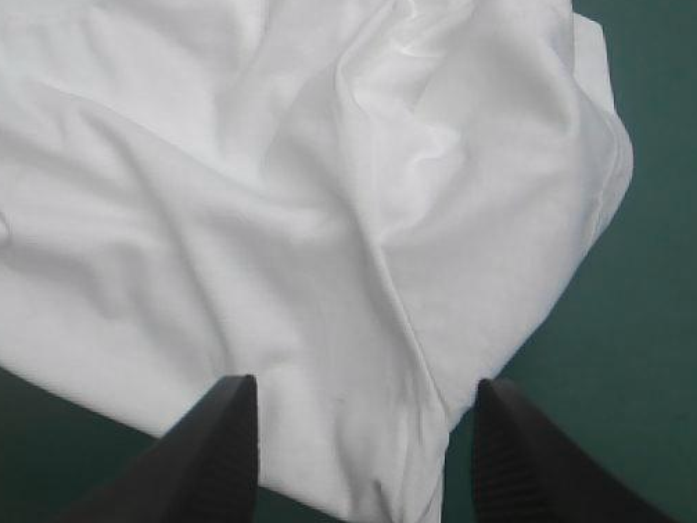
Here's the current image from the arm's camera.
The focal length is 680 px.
**Question:** Guess how far the point at (578, 407) is from the lens.
**Answer:** I'd estimate 29.7 cm.

**Question:** The point at (40, 63) — depth?
**Answer:** About 32.8 cm.

**Question:** Find the distance between the point at (525, 433) and the camera.
**Answer:** Somewhere near 9.7 cm.

**Question:** From the camera, how far is the point at (606, 68)?
**Answer:** 30.0 cm.

**Question:** Estimate the camera's range to the point at (415, 128).
**Answer:** I'd estimate 30.5 cm.

**Question:** Camera distance of the point at (401, 70)?
**Answer:** I'd estimate 30.9 cm.

**Question:** From the camera, how far is the point at (160, 221)?
**Answer:** About 30.8 cm from the camera.

